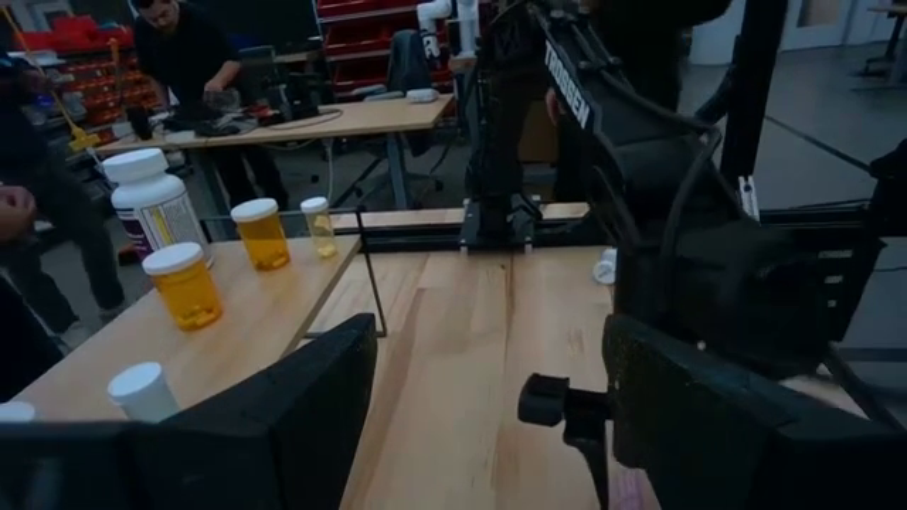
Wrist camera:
Query: Which vertical line of a 3x3 composition grid lies farther from the small white bottle at (149, 197): left or right?
Result: right
Query: Would turning the camera to the right make the small white bottle at (149, 197) drift toward the edge of the frame?
Result: yes
